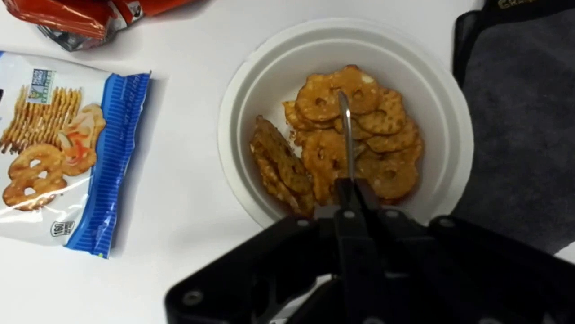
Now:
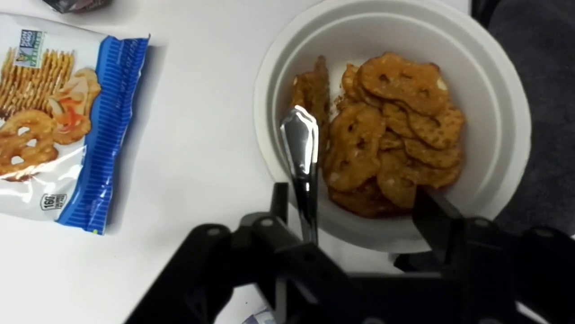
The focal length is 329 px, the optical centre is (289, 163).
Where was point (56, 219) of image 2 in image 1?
[65, 244]
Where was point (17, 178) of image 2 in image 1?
[29, 207]
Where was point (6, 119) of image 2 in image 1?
[19, 152]
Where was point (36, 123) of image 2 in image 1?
[47, 156]
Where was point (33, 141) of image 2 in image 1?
[44, 173]
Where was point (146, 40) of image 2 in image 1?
[148, 75]
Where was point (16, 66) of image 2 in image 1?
[28, 103]
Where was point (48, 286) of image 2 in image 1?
[57, 306]
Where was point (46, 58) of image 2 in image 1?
[56, 95]
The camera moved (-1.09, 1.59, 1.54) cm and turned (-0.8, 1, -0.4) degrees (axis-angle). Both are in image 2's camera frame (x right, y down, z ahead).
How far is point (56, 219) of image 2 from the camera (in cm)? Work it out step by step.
In image 1: (65, 244)
Lens distortion: small
With the camera's turn undone = (65, 244) rotated by (0.8, -1, 0.4) degrees = (57, 239)
Disparity in y = 239 - 219 = 20 px
Pixels from centre = 239 - 163 = 76 px
Depth = (focal length × move down - pixels from centre × move ahead) / disparity = (329 × 1.59 - 76 × 1.54) / 20 = (523.11 - 117.04) / 20 = 406.07 / 20 = 20.3 cm
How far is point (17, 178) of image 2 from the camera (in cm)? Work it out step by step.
In image 1: (29, 207)
Lens distortion: small
With the camera's turn undone = (29, 207) rotated by (0.8, -1, 0.4) degrees = (20, 201)
Disparity in y = 201 - 178 = 23 px
Pixels from centre = 201 - 163 = 38 px
Depth = (focal length × move down - pixels from centre × move ahead) / disparity = (329 × 1.59 - 38 × 1.54) / 23 = (523.11 - 58.52) / 23 = 464.59 / 23 = 20.2 cm
